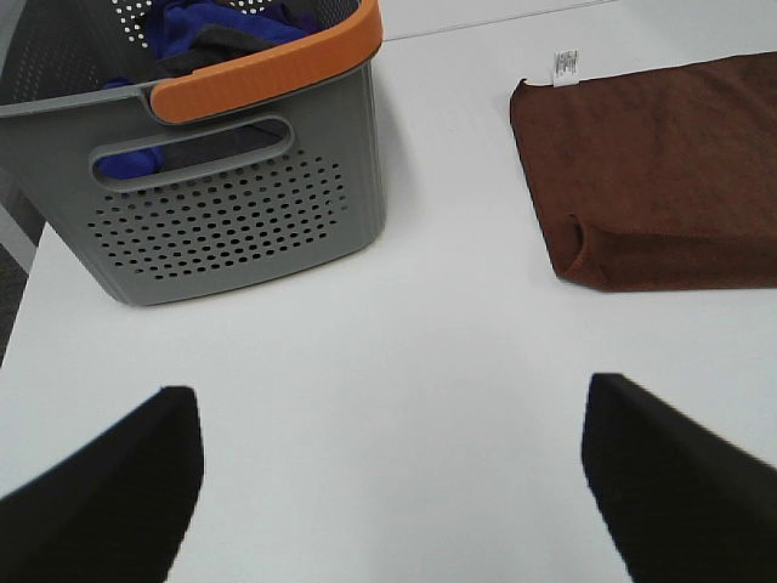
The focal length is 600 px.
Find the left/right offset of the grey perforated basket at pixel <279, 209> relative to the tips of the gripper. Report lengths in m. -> Left by 0.069 m.
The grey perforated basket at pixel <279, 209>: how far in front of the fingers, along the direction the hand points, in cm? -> Approx. 30.1 cm.
